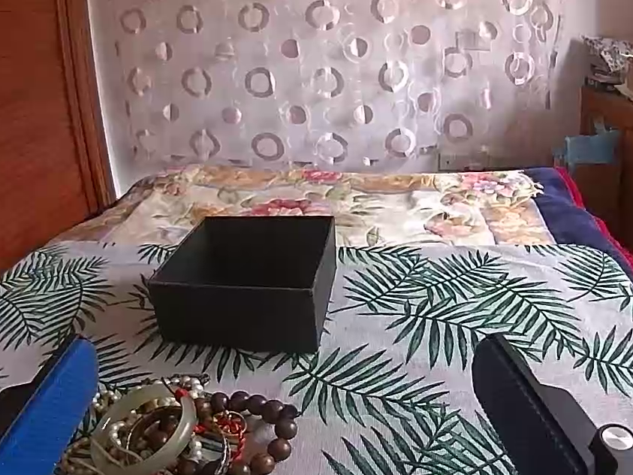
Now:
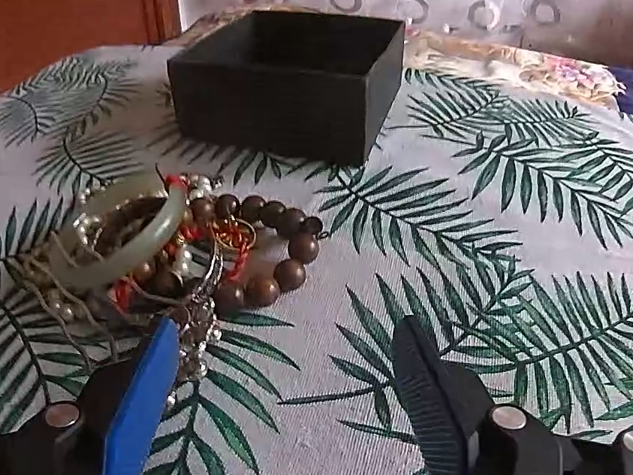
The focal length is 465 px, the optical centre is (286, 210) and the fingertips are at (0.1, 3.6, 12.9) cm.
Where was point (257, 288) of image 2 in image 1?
[259, 464]
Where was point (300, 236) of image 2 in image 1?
[281, 420]
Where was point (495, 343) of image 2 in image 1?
[437, 470]
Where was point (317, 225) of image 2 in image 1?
[292, 411]
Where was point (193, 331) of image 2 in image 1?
out of view
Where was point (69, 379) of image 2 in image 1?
out of view
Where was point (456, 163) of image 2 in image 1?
[390, 334]
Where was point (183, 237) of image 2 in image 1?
[194, 432]
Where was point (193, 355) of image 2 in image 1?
out of view
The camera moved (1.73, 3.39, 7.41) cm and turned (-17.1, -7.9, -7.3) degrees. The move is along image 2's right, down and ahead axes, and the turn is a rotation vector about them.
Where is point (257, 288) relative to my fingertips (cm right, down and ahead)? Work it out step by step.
In image 1: (259, 464)
Lens distortion: too large to triangulate
Estimated depth ≈ 18.6 cm
Right of the camera = (x − centre x) × depth / focal length = (257 − 286) × 18.6 / 465 = -1.2 cm
Down from the camera = (y − centre y) × depth / focal length = (288 − 210) × 18.6 / 465 = 3.1 cm
Offset = (right, down, depth) − fingertips = (-1.2, 3.1, 18.6) − (0.1, 3.6, 12.9) = (-1.3, -0.5, 5.7) cm
Between the fingers? no
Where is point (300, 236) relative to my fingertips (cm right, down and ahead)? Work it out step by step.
In image 1: (281, 420)
Lens distortion: too large to triangulate
Estimated depth ≈ 20.2 cm
Right of the camera = (x − centre x) × depth / focal length = (300 − 286) × 20.2 / 465 = 0.6 cm
Down from the camera = (y − centre y) × depth / focal length = (236 − 210) × 20.2 / 465 = 1.1 cm
Offset = (right, down, depth) − fingertips = (0.6, 1.1, 20.2) − (0.1, 3.6, 12.9) = (0.5, -2.5, 7.3) cm
Between the fingers? no
